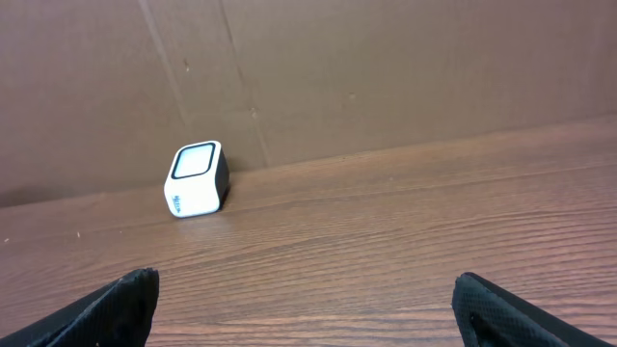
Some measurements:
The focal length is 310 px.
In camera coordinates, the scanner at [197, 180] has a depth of 51.6 cm.
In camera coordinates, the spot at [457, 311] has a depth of 9.4 cm.
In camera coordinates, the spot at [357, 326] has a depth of 28.6 cm.
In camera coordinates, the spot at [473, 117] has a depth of 57.8 cm.
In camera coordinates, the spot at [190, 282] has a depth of 38.7 cm.
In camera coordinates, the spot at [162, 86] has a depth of 61.3 cm.
